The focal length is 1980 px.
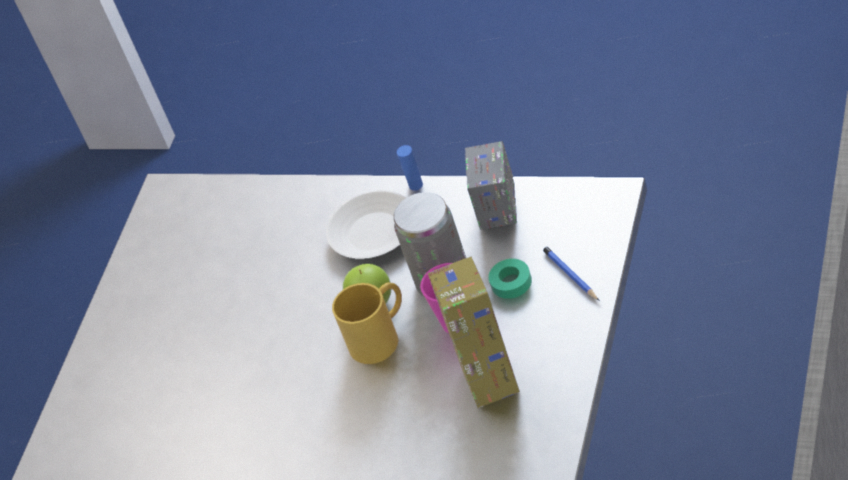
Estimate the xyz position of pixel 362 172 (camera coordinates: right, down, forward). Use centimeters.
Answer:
(-13.2, -14.5, 425.7)

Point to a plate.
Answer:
(365, 224)

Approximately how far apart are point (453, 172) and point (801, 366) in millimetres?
924

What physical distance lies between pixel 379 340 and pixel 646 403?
908mm

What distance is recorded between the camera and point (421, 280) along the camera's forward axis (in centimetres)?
295.2

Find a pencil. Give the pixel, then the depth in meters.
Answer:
(570,272), 2.942 meters

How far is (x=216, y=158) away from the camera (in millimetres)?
4400

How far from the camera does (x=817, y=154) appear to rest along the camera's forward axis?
3.977 meters

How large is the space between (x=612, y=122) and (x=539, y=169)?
19.1 cm

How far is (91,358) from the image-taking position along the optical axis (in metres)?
3.071

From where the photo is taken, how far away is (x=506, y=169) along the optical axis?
3.031 meters

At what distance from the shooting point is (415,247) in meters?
2.893

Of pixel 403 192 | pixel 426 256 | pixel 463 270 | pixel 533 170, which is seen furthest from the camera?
pixel 533 170

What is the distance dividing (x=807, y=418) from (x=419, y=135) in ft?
6.887

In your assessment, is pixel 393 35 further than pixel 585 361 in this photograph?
Yes

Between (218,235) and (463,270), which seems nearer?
(463,270)

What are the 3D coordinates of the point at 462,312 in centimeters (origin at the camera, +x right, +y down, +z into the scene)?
(5.2, 9.8, 268.1)

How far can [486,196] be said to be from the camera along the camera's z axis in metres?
3.006

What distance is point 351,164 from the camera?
428.3 centimetres
